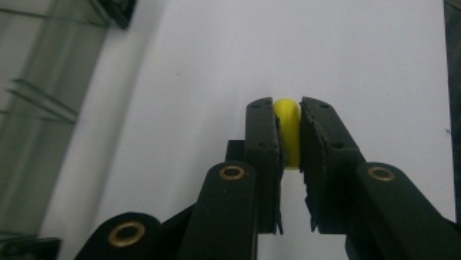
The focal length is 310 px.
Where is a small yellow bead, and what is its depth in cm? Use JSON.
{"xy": [286, 129], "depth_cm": 9.3}
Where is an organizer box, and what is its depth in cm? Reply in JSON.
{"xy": [22, 83], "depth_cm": 9.8}
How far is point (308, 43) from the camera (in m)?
0.158
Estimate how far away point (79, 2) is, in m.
0.118
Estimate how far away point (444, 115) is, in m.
0.151
